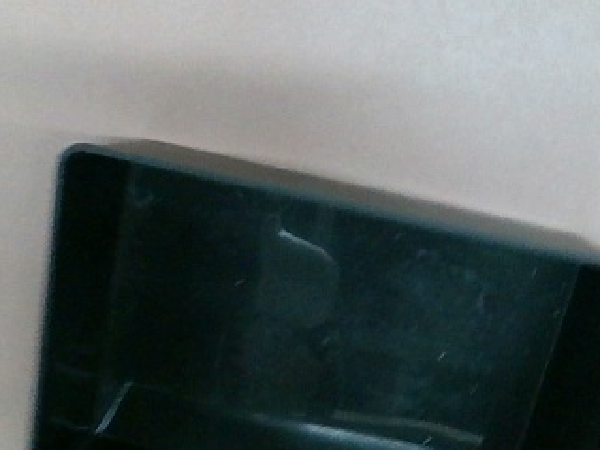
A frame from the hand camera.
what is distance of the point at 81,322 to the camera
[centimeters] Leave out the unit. 46.9
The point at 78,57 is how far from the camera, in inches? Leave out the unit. 18.4
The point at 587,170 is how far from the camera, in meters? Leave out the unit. 0.454
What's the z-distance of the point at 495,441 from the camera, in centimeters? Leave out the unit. 50.3
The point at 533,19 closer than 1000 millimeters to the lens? yes
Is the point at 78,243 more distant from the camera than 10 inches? yes
